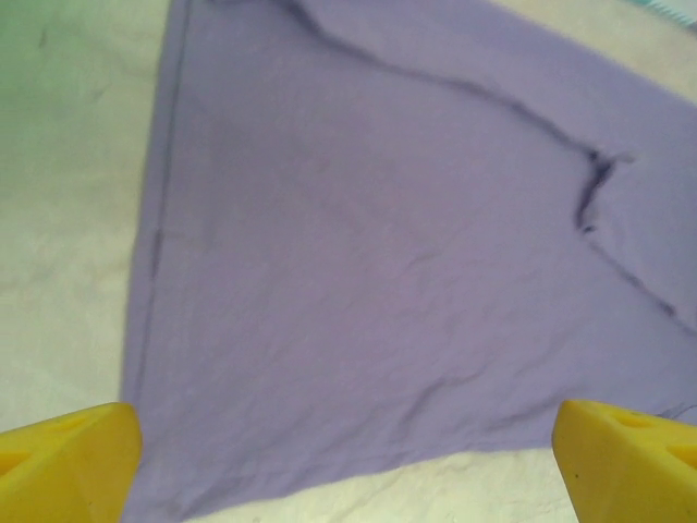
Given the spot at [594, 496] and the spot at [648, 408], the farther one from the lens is the spot at [648, 408].
